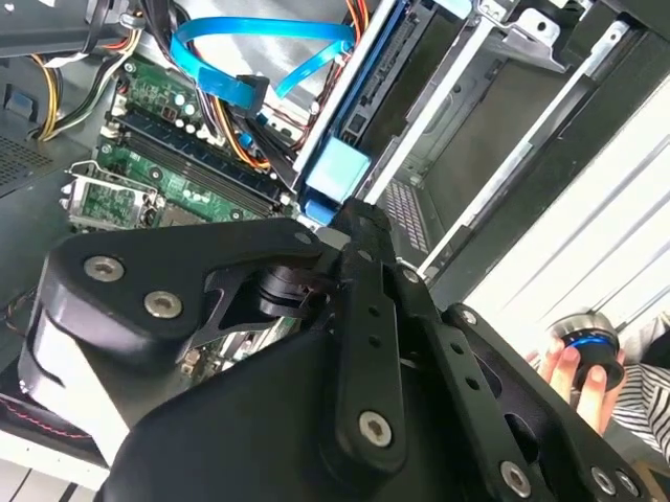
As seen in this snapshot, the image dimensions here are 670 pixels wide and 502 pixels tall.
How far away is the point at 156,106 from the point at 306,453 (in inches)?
12.97

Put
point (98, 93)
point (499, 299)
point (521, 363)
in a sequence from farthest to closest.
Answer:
1. point (499, 299)
2. point (98, 93)
3. point (521, 363)

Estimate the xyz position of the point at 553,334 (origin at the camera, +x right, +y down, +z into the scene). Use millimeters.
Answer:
(227, 88, 425)

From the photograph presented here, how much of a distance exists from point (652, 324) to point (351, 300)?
74.5 centimetres

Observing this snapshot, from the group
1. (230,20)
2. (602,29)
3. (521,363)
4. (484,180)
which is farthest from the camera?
(484,180)

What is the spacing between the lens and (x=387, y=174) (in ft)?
0.653

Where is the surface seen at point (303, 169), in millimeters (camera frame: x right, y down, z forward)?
(-15, -39, 207)

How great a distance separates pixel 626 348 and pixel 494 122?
59.3 cm

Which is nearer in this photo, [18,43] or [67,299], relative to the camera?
[67,299]

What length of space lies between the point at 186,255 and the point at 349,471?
5.1 cm

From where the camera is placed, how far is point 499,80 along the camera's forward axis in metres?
0.292

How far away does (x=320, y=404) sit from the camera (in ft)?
0.231

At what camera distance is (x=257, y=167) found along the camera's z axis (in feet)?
1.060

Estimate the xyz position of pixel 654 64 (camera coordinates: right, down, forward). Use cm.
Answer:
(11.9, -6.9, 15.2)

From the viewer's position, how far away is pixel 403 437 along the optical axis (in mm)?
64

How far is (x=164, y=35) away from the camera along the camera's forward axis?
239 mm

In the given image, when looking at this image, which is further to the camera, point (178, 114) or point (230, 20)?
point (178, 114)

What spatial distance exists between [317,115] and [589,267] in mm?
309

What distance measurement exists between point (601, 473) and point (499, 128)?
0.705 feet

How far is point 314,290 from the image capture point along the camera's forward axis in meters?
0.109

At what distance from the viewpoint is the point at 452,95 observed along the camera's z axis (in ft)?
1.064

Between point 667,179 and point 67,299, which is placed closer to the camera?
point 67,299

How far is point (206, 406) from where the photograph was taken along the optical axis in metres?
0.061
